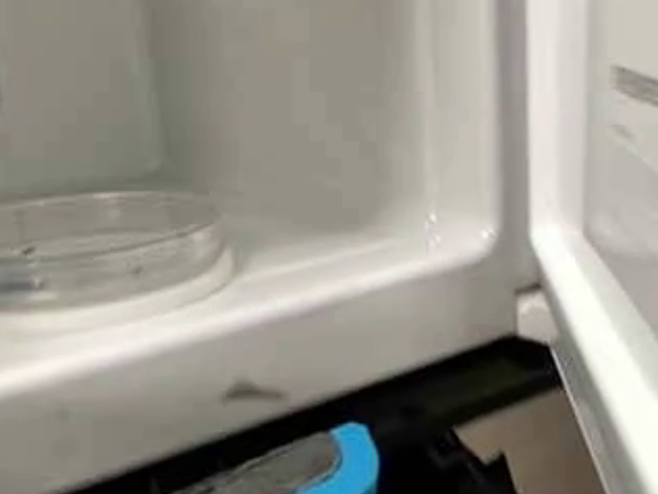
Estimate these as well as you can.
Estimate the camera's range to the point at (218, 106). Use a full sentence. The point at (218, 106) lies at roughly 18.4 in from the camera.
What is the depth value of the point at (366, 146)? Use a full sentence. From where the picture was taken, the point at (366, 146) is about 14.2 in away.
Q: distance between the point at (335, 227) and the point at (366, 146)? Use a full sentence. Between the point at (335, 227) and the point at (366, 146), the distance is 1.3 in.
what depth is the point at (465, 405) at
Use a full sentence. The point at (465, 405) sits 12.0 in from the camera.
What is the depth value of the point at (335, 227)? Use a full sentence. The distance from the camera to the point at (335, 227) is 14.6 in.
How far is the point at (341, 32) from where the picture was taken? Use a full sentence. The point at (341, 32) appears at a camera distance of 14.3 in.
